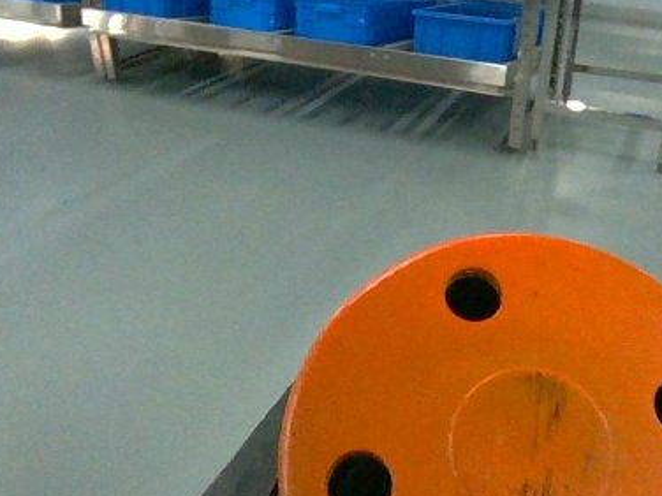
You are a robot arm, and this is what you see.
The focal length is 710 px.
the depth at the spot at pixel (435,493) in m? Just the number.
0.065
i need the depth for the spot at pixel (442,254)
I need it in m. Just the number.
0.074
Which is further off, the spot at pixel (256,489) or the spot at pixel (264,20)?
spot at pixel (264,20)
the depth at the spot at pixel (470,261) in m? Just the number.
0.070
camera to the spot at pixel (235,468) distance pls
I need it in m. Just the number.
0.076
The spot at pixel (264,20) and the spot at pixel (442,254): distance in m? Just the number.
2.843
